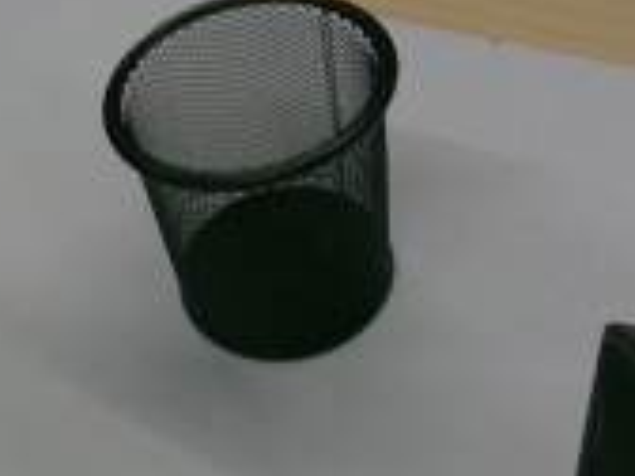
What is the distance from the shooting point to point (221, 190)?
231 millimetres

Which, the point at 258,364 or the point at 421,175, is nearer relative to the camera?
the point at 258,364

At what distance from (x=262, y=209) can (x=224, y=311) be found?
59 millimetres

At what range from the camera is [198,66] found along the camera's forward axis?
0.967 feet

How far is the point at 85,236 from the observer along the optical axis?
1.162 ft

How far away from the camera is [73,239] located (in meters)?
0.35

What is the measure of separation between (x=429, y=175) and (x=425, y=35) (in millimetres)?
91

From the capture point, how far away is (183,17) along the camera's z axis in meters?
0.28

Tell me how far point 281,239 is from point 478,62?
182mm

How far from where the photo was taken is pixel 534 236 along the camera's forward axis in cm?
33.1

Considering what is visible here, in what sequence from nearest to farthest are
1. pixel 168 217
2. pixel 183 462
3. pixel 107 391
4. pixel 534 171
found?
pixel 168 217
pixel 183 462
pixel 107 391
pixel 534 171

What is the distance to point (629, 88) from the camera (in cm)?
37.5

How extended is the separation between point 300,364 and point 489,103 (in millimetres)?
149

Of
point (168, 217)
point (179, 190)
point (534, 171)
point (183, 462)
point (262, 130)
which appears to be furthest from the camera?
point (534, 171)

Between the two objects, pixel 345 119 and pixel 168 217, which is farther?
pixel 345 119

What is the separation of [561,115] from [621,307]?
0.10 meters

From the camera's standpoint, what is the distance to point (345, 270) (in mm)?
281

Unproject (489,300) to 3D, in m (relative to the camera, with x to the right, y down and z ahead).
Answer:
(0.059, 0.023, 0.314)

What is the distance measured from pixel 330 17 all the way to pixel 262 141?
6.8 centimetres

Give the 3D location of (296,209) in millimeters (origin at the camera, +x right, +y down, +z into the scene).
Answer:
(-7, -8, 246)

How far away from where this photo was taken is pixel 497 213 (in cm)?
34.0

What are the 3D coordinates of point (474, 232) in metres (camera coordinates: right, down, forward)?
(0.057, -0.001, 0.334)

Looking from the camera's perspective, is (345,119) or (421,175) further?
(421,175)
